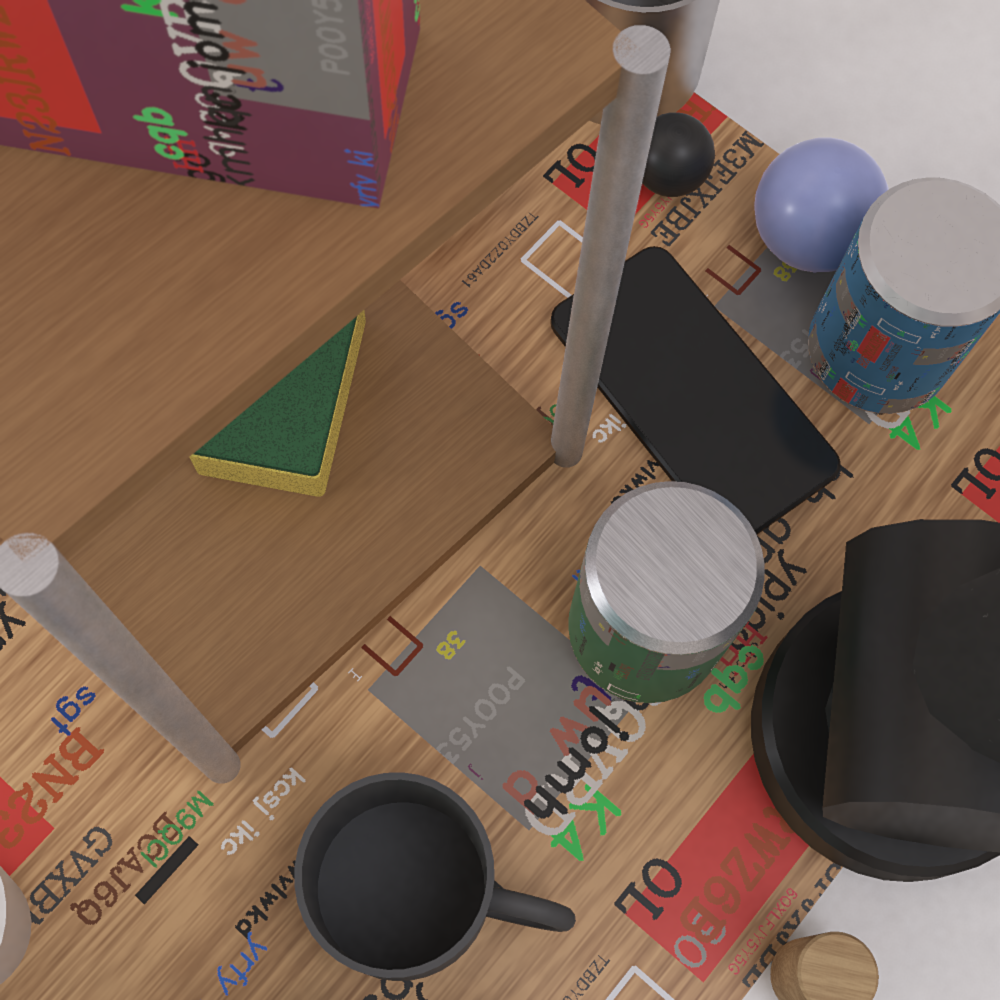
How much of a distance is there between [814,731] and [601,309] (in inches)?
8.77

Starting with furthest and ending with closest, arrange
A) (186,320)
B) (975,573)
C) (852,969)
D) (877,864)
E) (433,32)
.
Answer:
(877,864), (852,969), (975,573), (433,32), (186,320)

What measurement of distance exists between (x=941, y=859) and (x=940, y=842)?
30 millimetres

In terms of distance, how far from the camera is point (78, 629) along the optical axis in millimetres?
411

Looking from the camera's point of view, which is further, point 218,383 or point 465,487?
point 465,487

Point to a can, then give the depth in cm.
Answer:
(663, 590), 60.5 cm

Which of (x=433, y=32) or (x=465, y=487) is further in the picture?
(x=465, y=487)

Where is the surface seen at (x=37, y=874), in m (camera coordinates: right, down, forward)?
(-0.208, 0.168, 0.669)

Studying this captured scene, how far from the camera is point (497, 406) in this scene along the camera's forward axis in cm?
73.1

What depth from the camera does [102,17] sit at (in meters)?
0.35

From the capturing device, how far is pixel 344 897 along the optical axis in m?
0.67

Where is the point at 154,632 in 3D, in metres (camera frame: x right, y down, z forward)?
(-0.160, 0.061, 0.690)

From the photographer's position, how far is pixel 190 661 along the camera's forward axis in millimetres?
686

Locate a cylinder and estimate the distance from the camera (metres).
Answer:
[825, 969], 0.608 metres

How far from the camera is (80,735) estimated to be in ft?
2.26

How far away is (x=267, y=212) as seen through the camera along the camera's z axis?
41.0cm

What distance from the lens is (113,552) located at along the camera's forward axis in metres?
0.70

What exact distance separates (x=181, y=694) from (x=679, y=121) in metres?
0.40

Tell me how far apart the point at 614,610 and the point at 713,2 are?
0.32 meters
